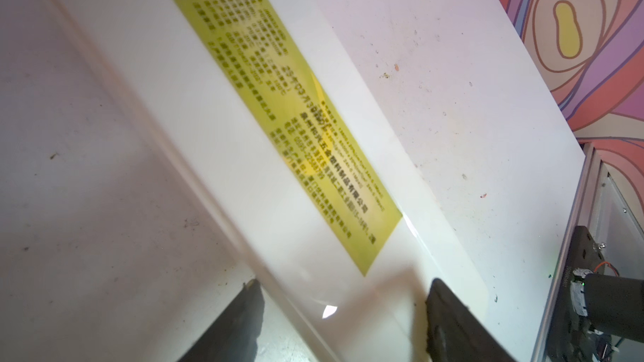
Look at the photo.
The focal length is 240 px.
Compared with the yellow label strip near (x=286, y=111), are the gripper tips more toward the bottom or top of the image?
The gripper tips are nearer the bottom of the image than the yellow label strip near (x=286, y=111).
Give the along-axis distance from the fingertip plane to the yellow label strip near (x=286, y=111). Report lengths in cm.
2.2 centimeters along the approach axis.
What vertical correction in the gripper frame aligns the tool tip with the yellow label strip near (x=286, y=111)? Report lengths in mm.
The gripper should go 63 millimeters up.
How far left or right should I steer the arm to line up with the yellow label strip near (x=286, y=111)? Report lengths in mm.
20 millimeters to the left.
